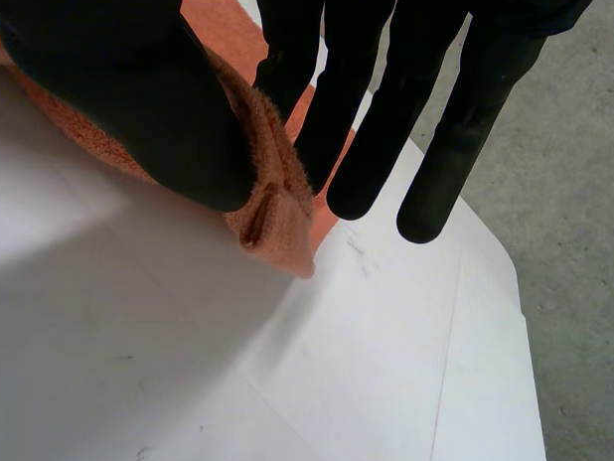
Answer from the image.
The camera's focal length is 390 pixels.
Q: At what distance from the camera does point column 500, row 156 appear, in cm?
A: That's 59.9 cm.
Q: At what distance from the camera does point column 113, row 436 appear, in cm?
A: That's 13.2 cm.
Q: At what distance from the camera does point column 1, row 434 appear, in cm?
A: That's 11.4 cm.
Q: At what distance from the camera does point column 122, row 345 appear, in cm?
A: That's 15.0 cm.
